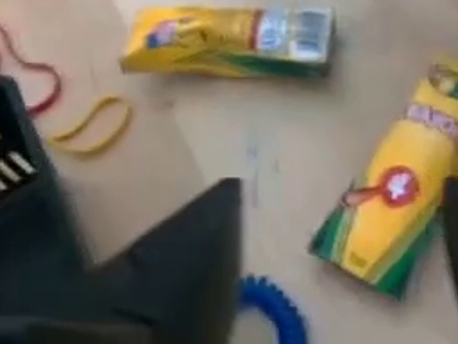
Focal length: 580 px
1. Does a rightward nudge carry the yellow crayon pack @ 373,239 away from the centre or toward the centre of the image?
away from the centre
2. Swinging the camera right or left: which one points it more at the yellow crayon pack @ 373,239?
right
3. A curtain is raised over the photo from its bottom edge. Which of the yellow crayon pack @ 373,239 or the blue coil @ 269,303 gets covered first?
the blue coil
